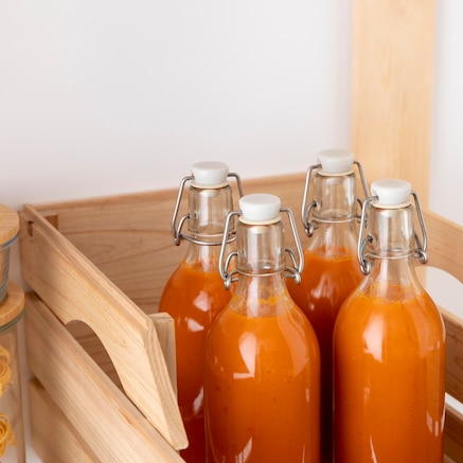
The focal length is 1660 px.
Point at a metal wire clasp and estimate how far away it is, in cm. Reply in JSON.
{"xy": [288, 251], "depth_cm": 128.5}
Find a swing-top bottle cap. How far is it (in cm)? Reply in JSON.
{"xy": [260, 208], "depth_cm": 122.0}
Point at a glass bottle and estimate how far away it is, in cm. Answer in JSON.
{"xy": [330, 261], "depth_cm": 137.4}
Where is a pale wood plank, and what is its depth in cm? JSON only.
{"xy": [136, 440], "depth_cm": 120.4}
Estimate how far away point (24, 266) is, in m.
1.47
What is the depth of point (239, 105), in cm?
155.3
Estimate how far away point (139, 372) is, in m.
1.19
